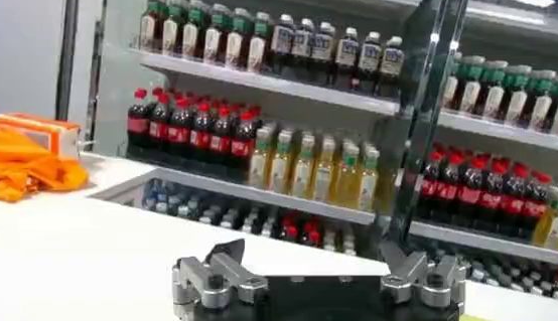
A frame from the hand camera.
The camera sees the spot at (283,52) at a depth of 1.068 m.
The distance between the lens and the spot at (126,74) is 1.428 m.
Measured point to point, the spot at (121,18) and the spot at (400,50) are 1.114 m apart.
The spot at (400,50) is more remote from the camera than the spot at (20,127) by 0.304 m.
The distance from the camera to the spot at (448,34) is 0.894 m.
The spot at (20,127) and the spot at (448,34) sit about 1.061 m from each other.
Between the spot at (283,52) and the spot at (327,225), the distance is 0.651 m.
